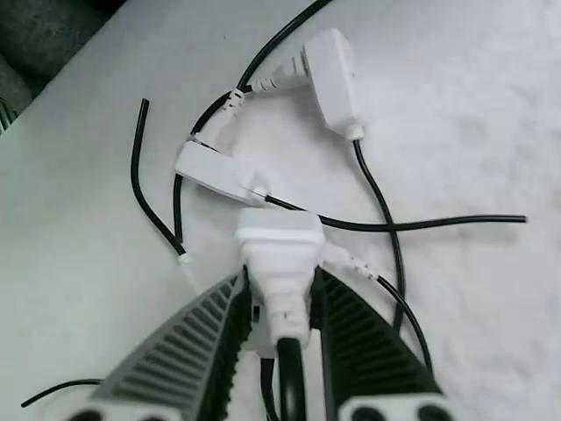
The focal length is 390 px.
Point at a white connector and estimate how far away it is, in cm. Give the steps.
Pixel: (213, 170)
Edge pixels: (180, 156), (268, 193)
Size in the image = √((268 - 180)² + (193 - 156)²) = 95 px
Real size ≈ 6.1 cm
Depth = focal length × real size / size in the image = 390 × 6.1 / 95 = 25.0 cm
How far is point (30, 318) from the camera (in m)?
0.333
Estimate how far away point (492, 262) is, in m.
0.191
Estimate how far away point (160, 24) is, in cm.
29.6
